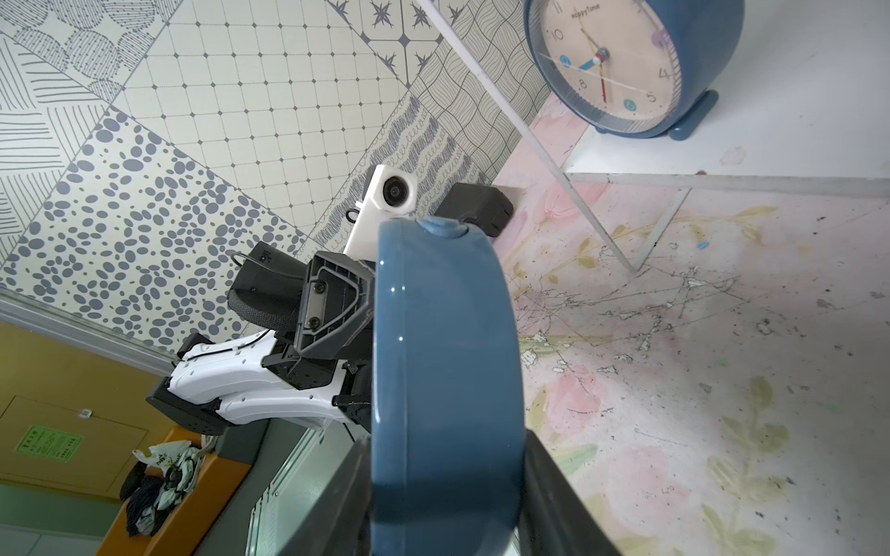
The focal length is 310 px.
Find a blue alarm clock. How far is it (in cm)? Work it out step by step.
Pixel: (628, 59)
Edges: (539, 70), (721, 70)
Size in pixels = 721 - 539 = 182 px
True size ≈ 11.9 cm
Distance = focal length * true size / size in pixels = 310 * 11.9 / 182 = 20.3 cm
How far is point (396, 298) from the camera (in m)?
0.08
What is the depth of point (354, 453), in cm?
8.3
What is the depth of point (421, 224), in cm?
10.1
